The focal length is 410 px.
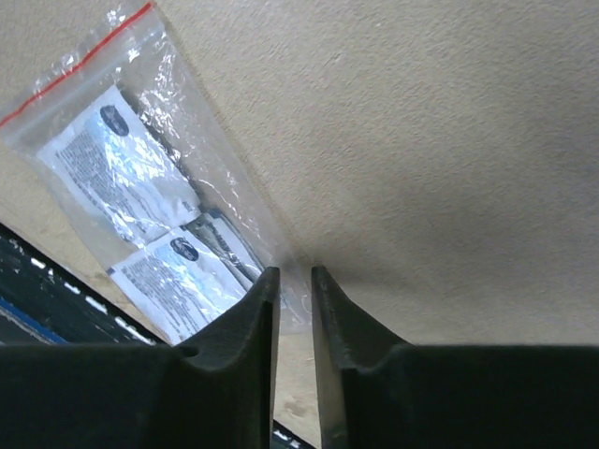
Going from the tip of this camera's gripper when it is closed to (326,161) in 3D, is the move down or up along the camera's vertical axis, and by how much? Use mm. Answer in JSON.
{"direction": "up", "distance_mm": 37}

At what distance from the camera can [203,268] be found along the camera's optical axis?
0.170 m

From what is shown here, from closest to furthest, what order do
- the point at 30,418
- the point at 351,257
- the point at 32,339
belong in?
the point at 30,418
the point at 351,257
the point at 32,339

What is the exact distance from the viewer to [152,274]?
0.184 metres

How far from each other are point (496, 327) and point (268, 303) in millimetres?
87

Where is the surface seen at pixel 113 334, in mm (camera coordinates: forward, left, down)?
(224, 103, 61)

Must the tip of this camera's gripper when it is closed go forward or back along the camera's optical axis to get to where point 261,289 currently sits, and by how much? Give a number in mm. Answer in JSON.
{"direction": "back", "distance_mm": 34}

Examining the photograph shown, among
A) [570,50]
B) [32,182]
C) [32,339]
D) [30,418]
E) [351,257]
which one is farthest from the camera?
[32,339]

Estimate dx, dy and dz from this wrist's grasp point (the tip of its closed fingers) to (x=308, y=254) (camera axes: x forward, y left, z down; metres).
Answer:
(-0.002, -0.005, -0.007)

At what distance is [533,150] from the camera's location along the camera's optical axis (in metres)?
0.102

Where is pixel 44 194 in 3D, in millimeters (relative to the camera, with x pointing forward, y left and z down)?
(175, 110, -13)

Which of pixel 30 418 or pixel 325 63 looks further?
pixel 325 63

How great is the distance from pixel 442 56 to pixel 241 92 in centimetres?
5.5

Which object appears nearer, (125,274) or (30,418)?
(30,418)

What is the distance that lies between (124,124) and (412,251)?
105 millimetres

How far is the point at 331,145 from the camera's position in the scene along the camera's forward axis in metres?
0.119

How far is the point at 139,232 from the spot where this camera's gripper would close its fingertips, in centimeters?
6.9

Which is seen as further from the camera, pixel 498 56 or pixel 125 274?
pixel 125 274

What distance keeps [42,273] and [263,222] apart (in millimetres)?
139

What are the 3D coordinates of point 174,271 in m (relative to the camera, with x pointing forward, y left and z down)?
(0.178, 0.055, 0.021)

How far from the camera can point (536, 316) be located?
0.434ft

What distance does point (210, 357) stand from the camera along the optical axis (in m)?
0.068

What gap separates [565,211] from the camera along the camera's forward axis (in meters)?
0.109

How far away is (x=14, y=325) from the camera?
0.800 ft

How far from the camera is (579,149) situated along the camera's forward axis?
0.325 feet

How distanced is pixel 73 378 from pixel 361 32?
0.095 metres

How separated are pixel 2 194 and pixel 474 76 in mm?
199
